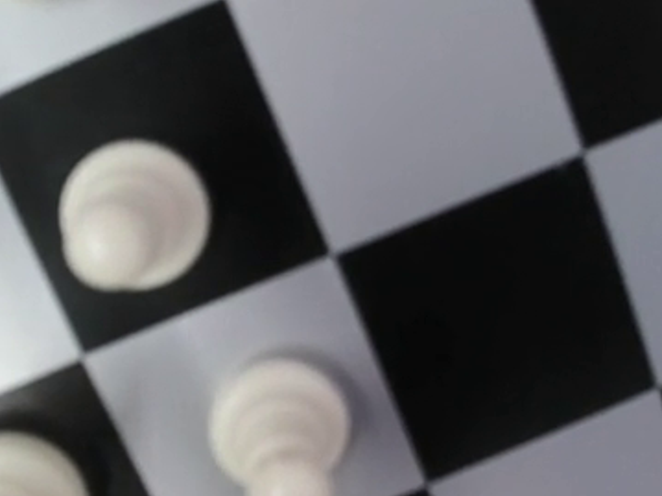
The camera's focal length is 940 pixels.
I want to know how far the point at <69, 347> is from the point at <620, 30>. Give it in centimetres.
Around 7.4 centimetres, point to point.
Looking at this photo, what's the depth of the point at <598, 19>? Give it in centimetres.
It's roughly 10.5 centimetres from the lens.
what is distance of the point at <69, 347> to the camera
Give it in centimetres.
It's about 10.7 centimetres away.
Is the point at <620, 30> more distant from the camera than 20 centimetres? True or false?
false
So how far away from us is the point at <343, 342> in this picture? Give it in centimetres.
Depth: 10.9 centimetres.
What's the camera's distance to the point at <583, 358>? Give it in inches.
4.4 inches, roughly.
